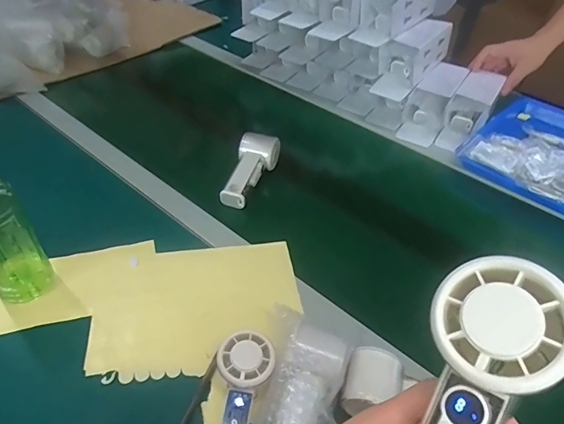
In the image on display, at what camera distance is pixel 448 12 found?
1.665 m

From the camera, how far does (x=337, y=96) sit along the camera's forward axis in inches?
38.08

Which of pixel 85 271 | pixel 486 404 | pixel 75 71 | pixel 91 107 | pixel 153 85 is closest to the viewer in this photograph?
pixel 486 404

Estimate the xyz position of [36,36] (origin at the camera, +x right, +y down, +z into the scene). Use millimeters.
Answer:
(-516, -369, 894)

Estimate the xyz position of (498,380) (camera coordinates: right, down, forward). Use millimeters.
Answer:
(90, 70, 185)

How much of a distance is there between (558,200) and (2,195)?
77.9cm

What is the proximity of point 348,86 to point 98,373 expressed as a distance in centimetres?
76.8

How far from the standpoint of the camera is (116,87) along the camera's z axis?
1.091 meters

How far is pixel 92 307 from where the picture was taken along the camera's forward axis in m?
0.523

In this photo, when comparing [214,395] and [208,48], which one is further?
[208,48]

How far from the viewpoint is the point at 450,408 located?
7.74 inches

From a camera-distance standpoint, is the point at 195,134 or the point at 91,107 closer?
the point at 91,107

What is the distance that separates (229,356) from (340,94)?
0.700 meters

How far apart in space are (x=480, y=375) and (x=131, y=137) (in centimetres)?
126.8

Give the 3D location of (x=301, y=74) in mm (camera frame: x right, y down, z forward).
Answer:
(45, -322, 1023)

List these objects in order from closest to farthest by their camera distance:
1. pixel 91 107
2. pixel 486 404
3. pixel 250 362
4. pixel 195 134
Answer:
1. pixel 486 404
2. pixel 250 362
3. pixel 91 107
4. pixel 195 134

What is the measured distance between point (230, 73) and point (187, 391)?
3.590 ft

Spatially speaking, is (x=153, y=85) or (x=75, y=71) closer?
(x=75, y=71)

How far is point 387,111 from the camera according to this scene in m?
0.936

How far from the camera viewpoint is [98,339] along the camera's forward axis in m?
0.493

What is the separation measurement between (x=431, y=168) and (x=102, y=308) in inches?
28.96

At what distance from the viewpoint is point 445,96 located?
34.15 inches

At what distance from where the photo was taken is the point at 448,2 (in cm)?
163.2
